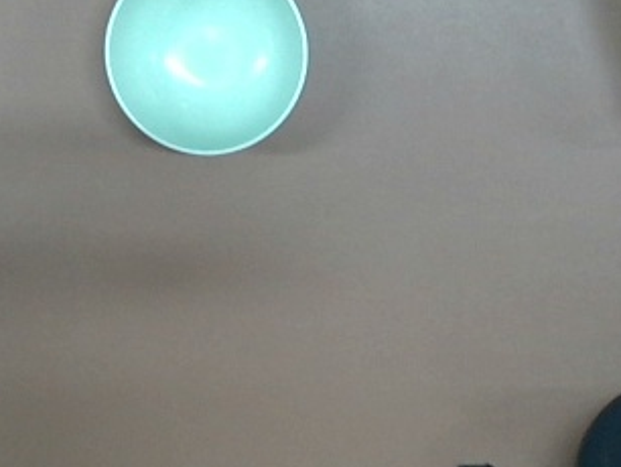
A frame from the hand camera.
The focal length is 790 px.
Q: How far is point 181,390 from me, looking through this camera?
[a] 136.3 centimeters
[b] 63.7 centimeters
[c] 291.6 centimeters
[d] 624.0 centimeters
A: b
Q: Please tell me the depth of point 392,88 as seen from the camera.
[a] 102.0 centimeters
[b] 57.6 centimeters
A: b
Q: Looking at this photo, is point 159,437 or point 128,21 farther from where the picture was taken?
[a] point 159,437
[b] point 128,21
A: a
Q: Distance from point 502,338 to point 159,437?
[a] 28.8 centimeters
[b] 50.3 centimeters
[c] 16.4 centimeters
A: a
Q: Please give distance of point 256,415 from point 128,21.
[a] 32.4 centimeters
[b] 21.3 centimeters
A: a
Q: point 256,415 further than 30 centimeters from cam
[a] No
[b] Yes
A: b
